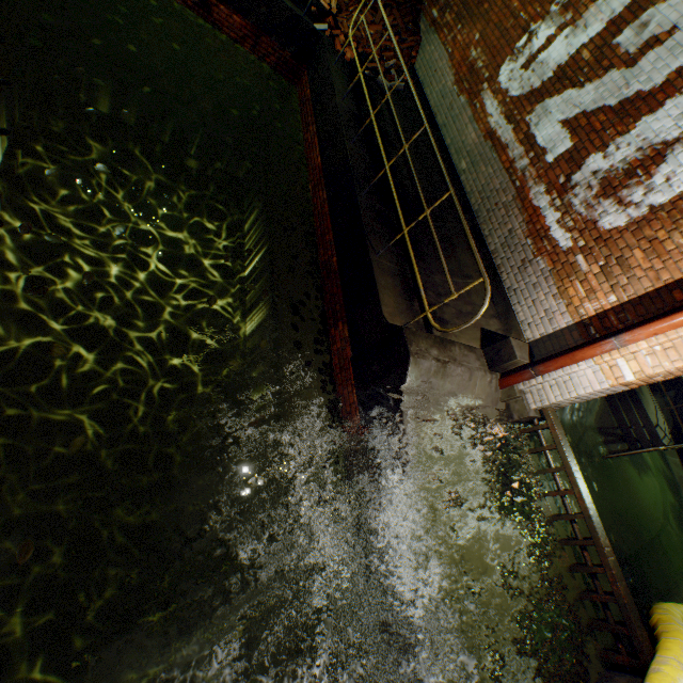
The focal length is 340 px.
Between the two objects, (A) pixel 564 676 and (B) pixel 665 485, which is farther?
(B) pixel 665 485

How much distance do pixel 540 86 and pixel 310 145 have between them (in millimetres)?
4228

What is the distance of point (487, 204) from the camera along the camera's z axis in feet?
20.1

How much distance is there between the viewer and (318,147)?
679 cm

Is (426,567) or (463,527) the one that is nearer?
(426,567)

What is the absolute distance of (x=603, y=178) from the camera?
15.6 ft

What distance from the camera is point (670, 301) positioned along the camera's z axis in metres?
3.97

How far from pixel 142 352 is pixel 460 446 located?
21.4 feet

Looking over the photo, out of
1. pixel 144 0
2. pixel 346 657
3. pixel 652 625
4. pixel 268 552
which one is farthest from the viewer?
pixel 144 0

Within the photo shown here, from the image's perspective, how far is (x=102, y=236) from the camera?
7723 mm

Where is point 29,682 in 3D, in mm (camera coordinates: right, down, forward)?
(-4192, 4579, 4586)

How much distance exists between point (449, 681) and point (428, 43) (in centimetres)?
1143

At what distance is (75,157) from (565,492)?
11.6 metres

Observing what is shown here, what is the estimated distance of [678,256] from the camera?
13.1ft

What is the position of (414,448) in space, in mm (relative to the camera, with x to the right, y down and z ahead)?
(809, 1187, 3779)

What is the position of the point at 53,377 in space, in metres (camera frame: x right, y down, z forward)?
(-5.10, 0.63, 6.05)

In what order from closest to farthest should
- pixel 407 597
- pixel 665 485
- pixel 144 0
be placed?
pixel 407 597 → pixel 144 0 → pixel 665 485

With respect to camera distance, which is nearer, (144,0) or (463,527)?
(463,527)

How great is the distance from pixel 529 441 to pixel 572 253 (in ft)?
9.69

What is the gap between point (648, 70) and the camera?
4.55 m

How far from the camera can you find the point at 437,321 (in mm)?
4934

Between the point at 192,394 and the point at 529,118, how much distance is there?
8.13 meters

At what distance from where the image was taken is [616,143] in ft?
15.4
